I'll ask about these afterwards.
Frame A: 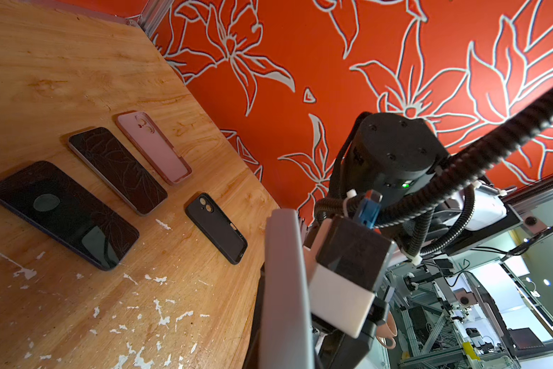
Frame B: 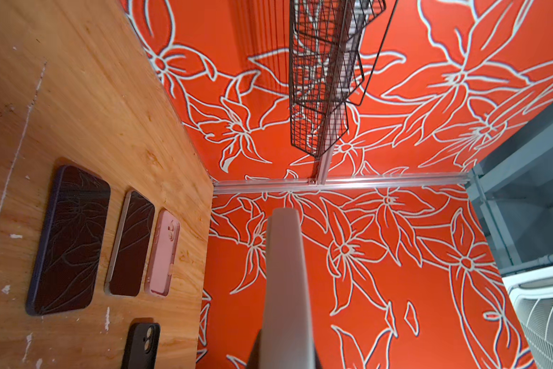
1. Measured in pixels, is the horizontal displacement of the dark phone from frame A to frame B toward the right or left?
Left
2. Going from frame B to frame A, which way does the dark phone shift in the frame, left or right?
Right
